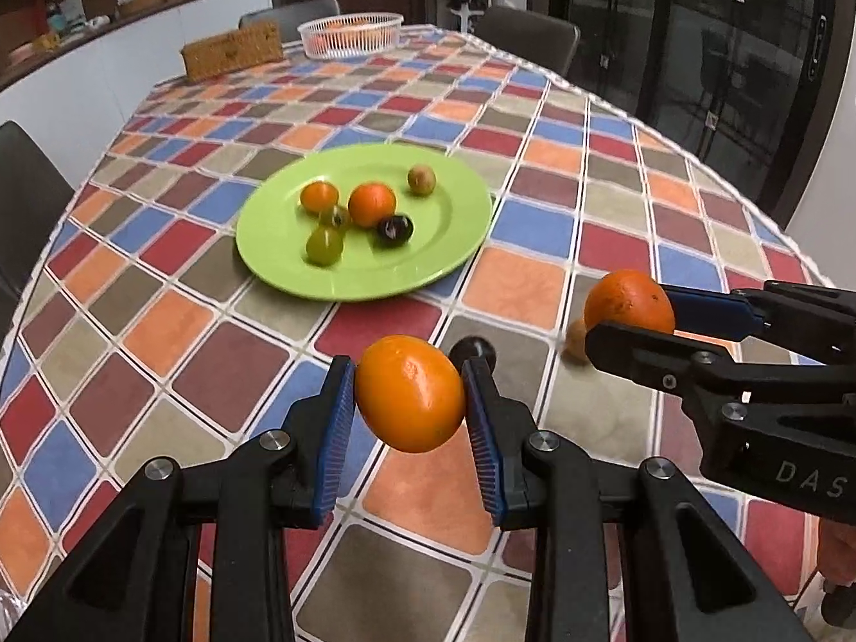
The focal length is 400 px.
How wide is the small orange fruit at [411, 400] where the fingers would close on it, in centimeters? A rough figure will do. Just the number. 3
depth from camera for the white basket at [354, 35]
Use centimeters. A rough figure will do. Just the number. 78
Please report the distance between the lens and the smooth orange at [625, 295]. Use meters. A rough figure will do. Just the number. 0.13
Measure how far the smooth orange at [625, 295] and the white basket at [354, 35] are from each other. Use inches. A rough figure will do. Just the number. 34
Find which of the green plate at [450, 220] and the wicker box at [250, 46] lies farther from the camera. wicker box
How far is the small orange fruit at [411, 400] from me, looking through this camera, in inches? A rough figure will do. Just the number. 4
